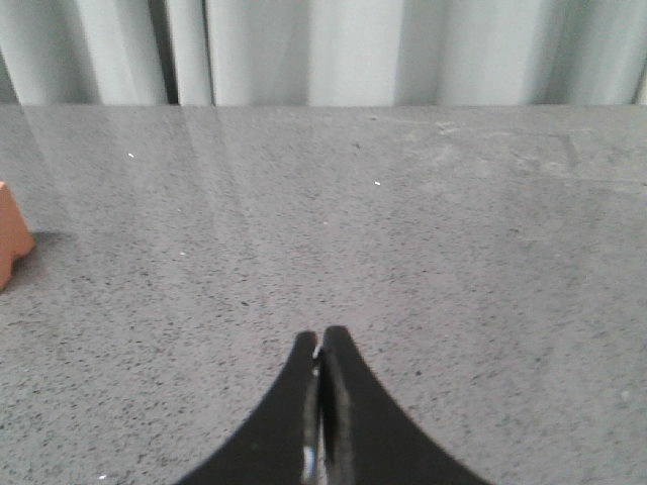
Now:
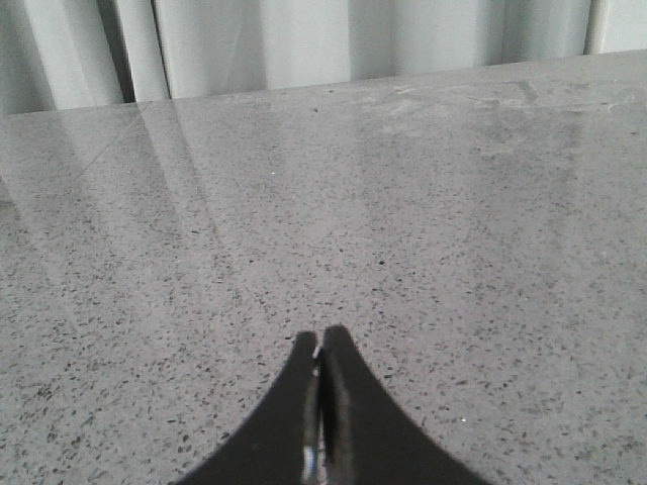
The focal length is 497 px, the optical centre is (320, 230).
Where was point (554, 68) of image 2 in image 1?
[600, 120]
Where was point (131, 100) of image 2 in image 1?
[175, 101]
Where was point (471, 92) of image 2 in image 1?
[514, 143]
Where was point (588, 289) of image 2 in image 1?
[602, 443]
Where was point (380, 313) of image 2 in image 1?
hidden
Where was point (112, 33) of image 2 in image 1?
[161, 34]
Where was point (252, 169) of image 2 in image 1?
[295, 222]
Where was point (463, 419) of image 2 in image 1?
out of view
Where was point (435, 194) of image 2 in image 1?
[470, 289]
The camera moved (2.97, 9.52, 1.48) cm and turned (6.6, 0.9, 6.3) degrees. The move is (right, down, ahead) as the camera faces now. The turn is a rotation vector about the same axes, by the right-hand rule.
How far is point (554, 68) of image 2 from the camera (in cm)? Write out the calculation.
Match in image 1: (600, 120)
Lens distortion: small
Corrected for the turn = (600, 120) rotated by (-6.6, -0.9, -6.3) degrees = (574, 151)
Shift in y = 151 - 68 = 83 px
Pixels from centre = 151 - 230 = -79 px
Depth = (focal length × move down - pixels from centre × move ahead) / shift = (497 × 9.52 - (-79) × 1.48) / 83 = (4731.44 - (-116.92)) / 83 = 4848.36 / 83 = 58.4 cm
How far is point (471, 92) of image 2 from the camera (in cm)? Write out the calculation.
Match in image 1: (514, 143)
Lens distortion: small
Corrected for the turn = (514, 143) rotated by (-6.6, -0.9, -6.3) degrees = (495, 182)
Shift in y = 182 - 92 = 90 px
Pixels from centre = 182 - 230 = -48 px
Depth = (focal length × move down - pixels from centre × move ahead) / shift = (497 × 9.52 - (-48) × 1.48) / 90 = (4731.44 - (-71.04)) / 90 = 4802.48 / 90 = 53.4 cm
